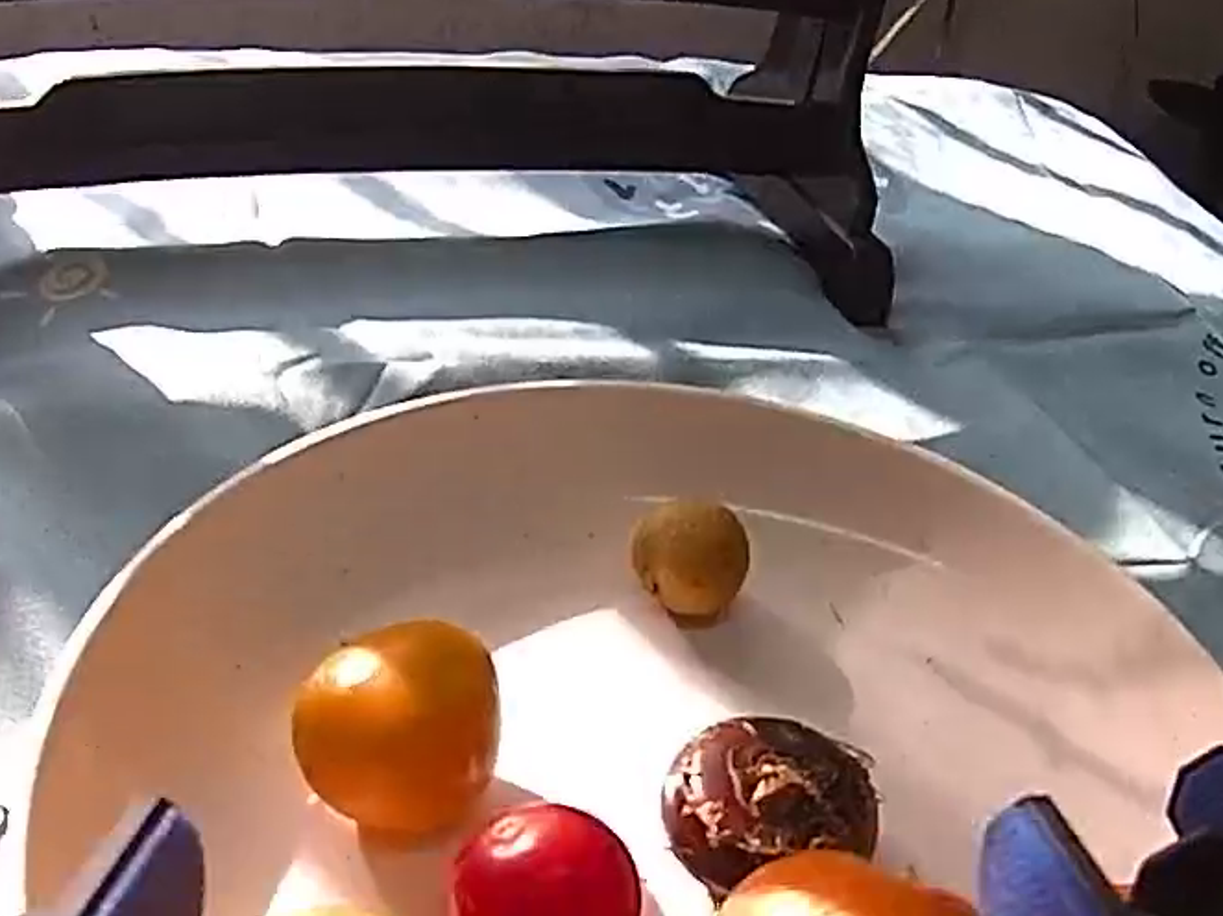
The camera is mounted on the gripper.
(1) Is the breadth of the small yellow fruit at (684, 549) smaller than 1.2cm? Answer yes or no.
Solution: No.
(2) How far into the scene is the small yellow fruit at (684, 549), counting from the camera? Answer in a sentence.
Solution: The image puts the small yellow fruit at (684, 549) at a depth of 25.7cm.
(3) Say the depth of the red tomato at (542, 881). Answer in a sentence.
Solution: In this image, the depth of the red tomato at (542, 881) is roughly 17.4cm.
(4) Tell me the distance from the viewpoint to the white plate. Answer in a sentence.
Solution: The white plate is at a depth of 27.7cm.
